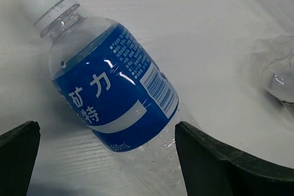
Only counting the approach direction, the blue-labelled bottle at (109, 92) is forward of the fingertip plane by nine millimetres.
